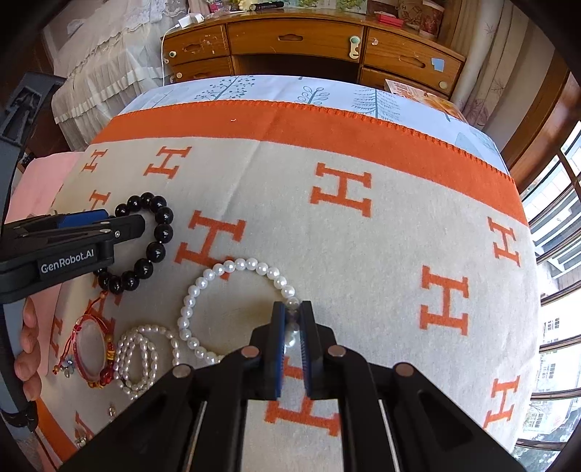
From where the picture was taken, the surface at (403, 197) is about 159 mm away.
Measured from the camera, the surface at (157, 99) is 263 mm away.
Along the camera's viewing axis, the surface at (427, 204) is 157 mm out.
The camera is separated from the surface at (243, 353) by 78 mm.
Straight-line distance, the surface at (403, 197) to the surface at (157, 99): 399 mm.
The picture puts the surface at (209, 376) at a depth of 69 mm.
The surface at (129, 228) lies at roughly 133 mm from the camera.
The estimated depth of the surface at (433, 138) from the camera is 192 mm.
